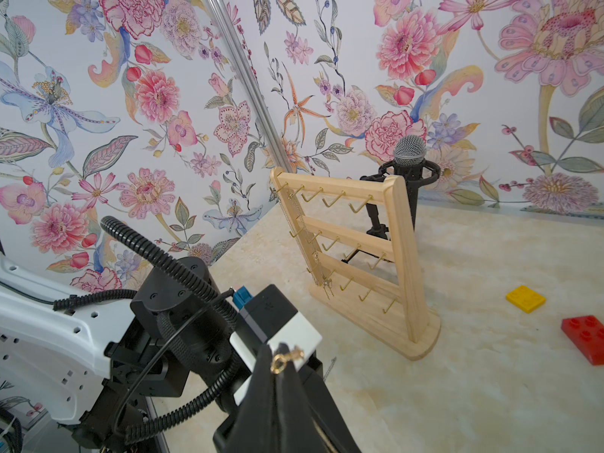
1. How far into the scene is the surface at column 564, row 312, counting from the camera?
approx. 16.0 inches
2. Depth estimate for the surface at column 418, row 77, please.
approx. 21.1 inches
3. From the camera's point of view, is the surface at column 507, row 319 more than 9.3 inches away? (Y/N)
Y
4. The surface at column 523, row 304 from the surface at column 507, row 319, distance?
approx. 1.2 inches
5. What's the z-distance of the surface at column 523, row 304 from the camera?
approx. 16.6 inches
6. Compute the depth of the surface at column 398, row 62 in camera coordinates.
approx. 21.3 inches
